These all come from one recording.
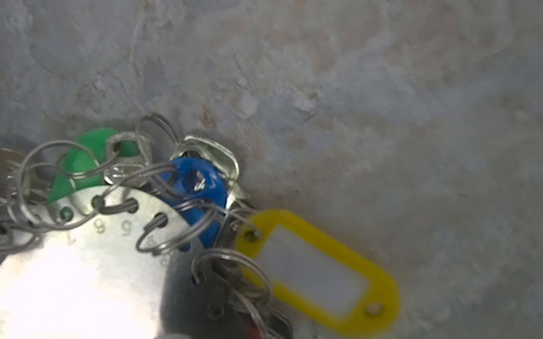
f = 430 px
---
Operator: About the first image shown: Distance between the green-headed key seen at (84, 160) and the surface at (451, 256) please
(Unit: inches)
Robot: 4.2 inches
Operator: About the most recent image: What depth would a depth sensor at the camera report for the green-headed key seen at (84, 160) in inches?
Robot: 4.7 inches
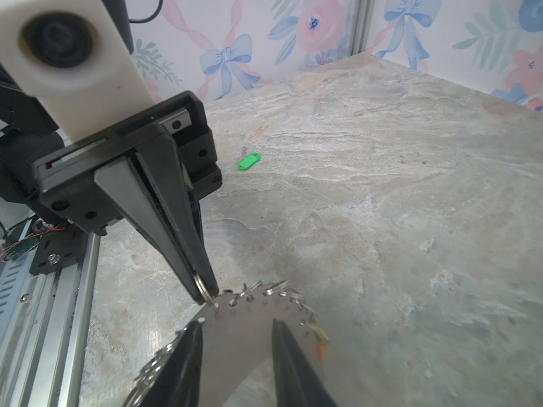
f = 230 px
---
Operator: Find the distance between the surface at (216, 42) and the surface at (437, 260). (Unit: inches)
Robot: 23.8 inches
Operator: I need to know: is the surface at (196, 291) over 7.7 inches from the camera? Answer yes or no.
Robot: no
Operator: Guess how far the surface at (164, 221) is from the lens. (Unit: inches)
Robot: 4.4 inches
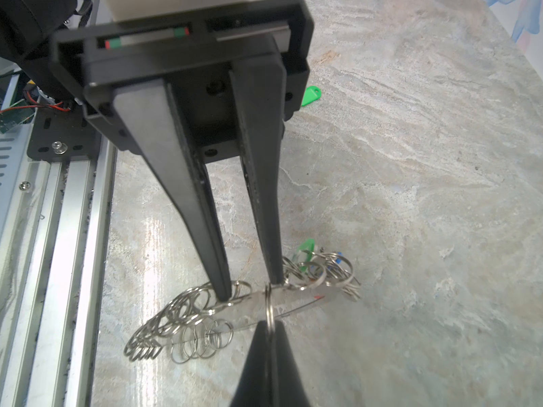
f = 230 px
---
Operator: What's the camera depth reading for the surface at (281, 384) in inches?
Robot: 2.5 inches
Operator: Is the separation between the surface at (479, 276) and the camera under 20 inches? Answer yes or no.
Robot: yes
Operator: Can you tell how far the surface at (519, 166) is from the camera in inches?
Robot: 13.2 inches
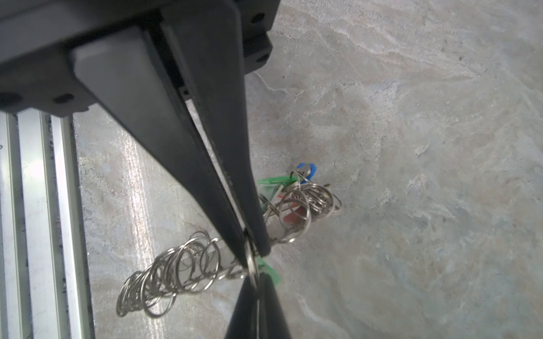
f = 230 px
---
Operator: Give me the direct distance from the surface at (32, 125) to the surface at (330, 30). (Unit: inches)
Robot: 13.6 inches
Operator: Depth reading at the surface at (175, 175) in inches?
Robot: 2.6 inches
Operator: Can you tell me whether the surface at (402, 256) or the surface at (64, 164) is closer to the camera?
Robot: the surface at (64, 164)
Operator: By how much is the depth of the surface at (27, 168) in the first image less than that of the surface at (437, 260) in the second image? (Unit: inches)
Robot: 5.7 inches
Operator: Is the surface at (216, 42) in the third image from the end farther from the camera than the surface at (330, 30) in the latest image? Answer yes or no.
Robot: yes
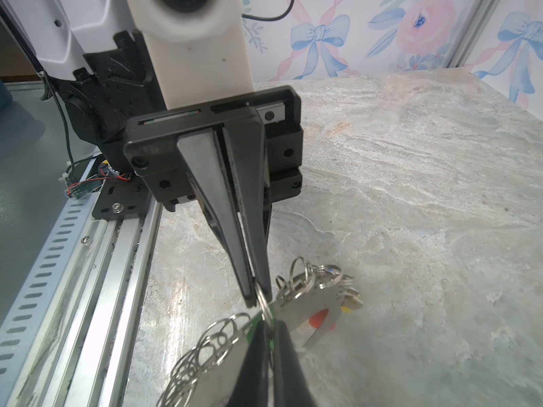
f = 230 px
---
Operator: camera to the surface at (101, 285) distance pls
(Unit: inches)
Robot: 10.4 inches
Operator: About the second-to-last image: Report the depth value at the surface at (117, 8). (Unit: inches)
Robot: 2.0 inches
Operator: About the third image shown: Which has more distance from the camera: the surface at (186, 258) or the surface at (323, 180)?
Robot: the surface at (323, 180)
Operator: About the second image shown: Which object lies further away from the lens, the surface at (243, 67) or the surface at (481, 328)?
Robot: the surface at (243, 67)
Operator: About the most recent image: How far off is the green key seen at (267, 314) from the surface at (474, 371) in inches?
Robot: 9.5 inches
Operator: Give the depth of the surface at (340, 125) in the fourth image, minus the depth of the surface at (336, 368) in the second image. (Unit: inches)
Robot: 2.7 inches
